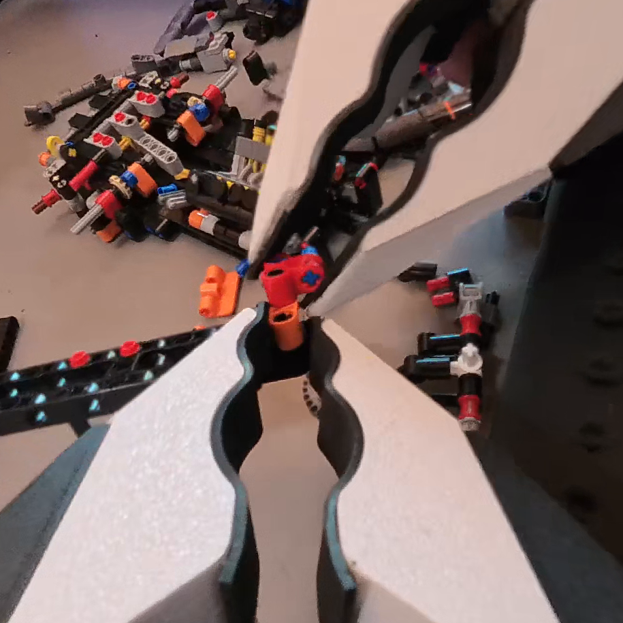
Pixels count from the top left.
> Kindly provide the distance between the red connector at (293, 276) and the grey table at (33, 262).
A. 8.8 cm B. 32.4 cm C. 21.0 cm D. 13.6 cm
C. 21.0 cm
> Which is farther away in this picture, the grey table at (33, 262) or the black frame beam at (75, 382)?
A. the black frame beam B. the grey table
B. the grey table
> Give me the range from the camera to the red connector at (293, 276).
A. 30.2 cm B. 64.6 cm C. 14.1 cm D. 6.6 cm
C. 14.1 cm
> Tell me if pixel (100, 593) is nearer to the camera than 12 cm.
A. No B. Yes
B. Yes
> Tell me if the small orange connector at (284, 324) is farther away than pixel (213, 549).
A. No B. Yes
B. Yes
